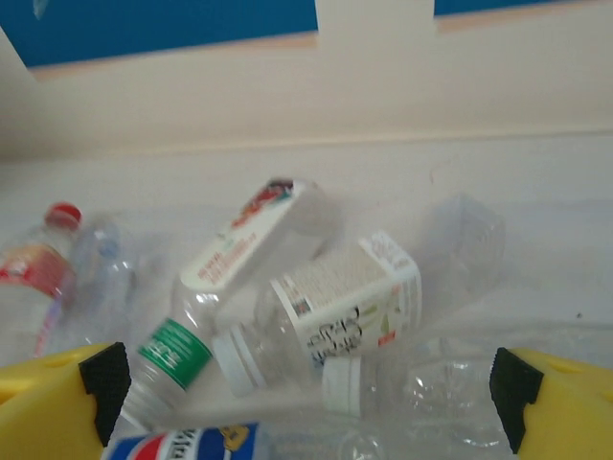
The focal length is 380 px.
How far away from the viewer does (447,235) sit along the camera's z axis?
0.326 meters

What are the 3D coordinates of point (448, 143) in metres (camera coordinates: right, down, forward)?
(0.168, -0.101, 0.436)

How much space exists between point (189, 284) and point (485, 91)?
0.392 m

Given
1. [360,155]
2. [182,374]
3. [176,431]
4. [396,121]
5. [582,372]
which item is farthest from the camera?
[396,121]

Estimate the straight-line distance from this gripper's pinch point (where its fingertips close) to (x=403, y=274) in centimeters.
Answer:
13.7

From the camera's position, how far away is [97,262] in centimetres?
34.7

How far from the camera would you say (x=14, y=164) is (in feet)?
1.988

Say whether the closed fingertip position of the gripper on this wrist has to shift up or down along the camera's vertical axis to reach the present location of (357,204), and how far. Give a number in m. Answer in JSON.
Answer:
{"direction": "up", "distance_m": 0.059}

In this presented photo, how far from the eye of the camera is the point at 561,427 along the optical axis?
2.76 inches

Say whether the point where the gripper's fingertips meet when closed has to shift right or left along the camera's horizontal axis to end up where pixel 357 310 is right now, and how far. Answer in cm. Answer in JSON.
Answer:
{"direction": "right", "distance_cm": 2.9}

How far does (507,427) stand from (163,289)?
0.980ft

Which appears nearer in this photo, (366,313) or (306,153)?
(366,313)

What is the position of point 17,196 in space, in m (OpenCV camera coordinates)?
(-0.398, -0.046, 0.516)

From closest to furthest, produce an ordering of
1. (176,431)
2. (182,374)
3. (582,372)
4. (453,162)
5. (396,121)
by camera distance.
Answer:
(582,372) → (176,431) → (182,374) → (453,162) → (396,121)

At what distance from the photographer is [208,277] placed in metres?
0.247

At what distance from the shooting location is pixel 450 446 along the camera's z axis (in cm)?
20.4

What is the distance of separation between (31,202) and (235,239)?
0.391 metres

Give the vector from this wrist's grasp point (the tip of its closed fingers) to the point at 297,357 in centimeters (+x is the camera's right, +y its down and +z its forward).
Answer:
(-0.6, 4.1, 12.5)

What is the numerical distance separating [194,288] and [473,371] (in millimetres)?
184

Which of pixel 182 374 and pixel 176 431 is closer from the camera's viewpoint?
pixel 176 431

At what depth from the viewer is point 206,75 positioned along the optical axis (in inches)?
18.95

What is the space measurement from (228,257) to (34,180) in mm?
458

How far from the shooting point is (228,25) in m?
0.436

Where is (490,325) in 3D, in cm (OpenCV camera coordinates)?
(12.7, 6.5, 25.5)

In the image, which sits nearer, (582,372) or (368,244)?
(582,372)

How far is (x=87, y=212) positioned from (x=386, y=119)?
387mm

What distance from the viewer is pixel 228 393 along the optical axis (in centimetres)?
24.9
